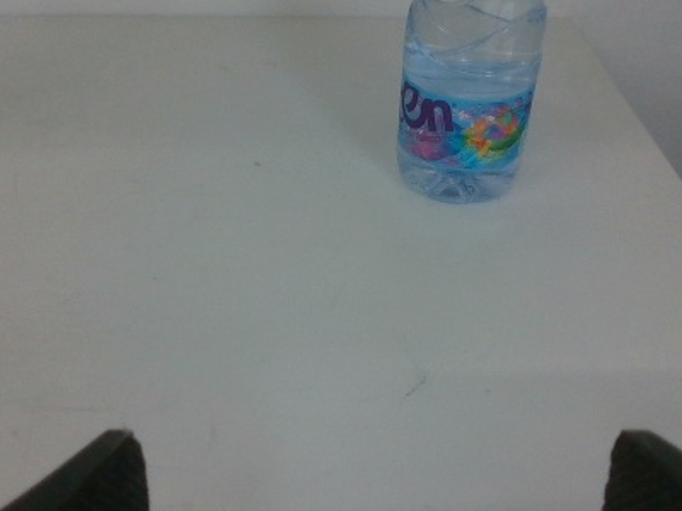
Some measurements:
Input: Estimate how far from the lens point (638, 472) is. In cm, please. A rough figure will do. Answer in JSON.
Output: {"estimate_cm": 10}
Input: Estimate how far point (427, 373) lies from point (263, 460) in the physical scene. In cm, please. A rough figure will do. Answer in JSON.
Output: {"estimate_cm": 8}
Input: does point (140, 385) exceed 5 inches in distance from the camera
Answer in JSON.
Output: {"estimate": true}
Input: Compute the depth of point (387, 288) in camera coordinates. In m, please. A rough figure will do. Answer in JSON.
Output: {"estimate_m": 0.35}
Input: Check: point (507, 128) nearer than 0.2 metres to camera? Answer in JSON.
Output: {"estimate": false}
